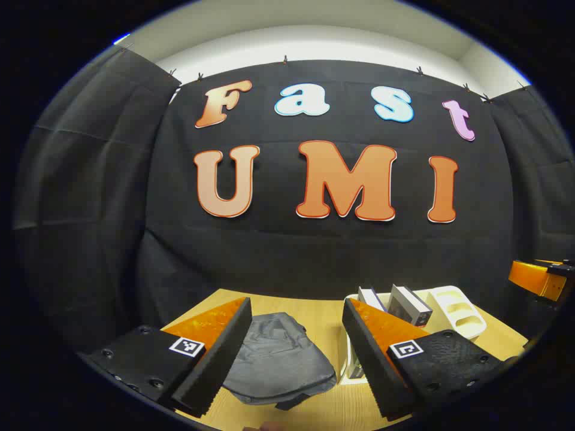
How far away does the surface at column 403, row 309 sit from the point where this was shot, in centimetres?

It's roughly 31.1 centimetres from the lens.

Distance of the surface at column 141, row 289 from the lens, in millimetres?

About 769 millimetres from the camera.

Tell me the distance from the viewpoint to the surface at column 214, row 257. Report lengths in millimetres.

789 millimetres.

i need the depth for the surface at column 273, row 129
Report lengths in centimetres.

The surface at column 273, row 129 sits about 68.2 centimetres away.

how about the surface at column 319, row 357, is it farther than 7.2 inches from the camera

Yes.

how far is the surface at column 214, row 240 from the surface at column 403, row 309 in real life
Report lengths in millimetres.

741 millimetres

